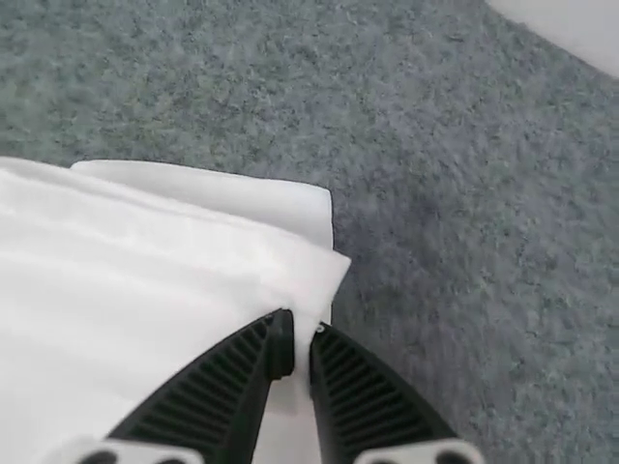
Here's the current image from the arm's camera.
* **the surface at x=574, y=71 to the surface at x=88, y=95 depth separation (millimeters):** 94
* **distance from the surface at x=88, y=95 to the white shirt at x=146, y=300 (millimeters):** 91
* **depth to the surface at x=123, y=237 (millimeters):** 151
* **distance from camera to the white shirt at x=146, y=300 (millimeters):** 150
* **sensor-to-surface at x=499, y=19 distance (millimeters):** 261
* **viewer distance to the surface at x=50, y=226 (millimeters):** 148
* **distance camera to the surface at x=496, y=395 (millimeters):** 206
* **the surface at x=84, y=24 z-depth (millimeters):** 184
